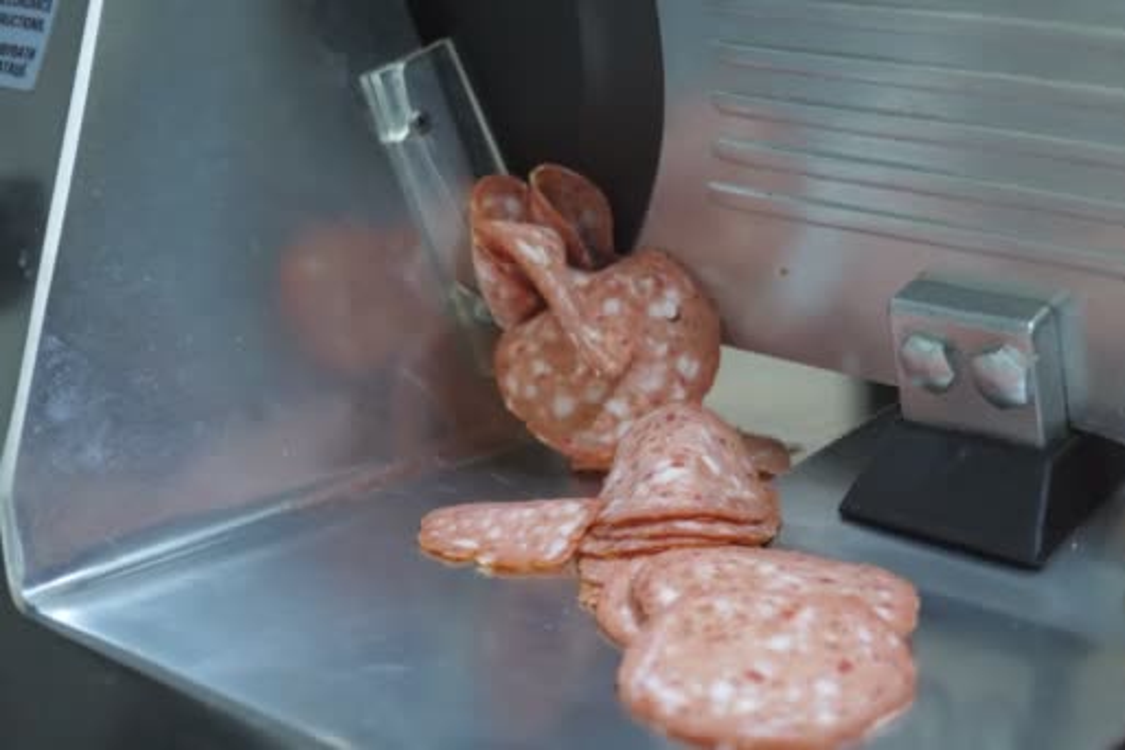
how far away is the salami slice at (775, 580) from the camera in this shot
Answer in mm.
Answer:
504
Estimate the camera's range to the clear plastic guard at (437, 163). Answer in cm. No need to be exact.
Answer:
61
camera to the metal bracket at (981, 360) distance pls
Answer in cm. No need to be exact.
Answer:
53
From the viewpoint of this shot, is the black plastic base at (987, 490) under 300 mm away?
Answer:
nope
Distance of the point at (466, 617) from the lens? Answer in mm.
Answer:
519
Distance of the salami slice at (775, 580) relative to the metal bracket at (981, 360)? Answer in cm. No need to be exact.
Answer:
6
